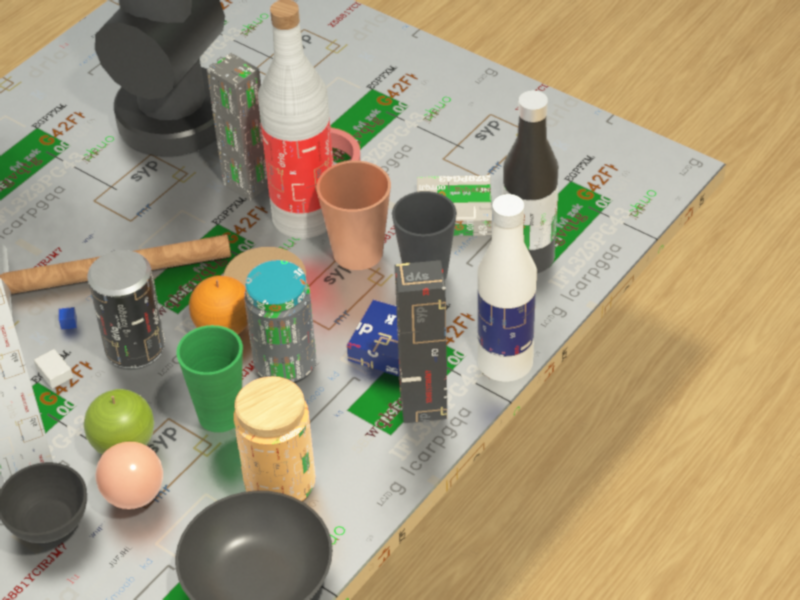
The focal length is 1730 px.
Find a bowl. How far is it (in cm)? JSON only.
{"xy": [254, 549], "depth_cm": 170.2}
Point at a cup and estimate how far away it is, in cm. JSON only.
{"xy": [358, 226], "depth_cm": 190.2}
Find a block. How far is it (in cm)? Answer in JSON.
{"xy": [67, 318], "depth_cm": 190.4}
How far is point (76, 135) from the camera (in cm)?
213.8
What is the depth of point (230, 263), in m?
1.97
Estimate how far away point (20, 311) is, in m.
1.94
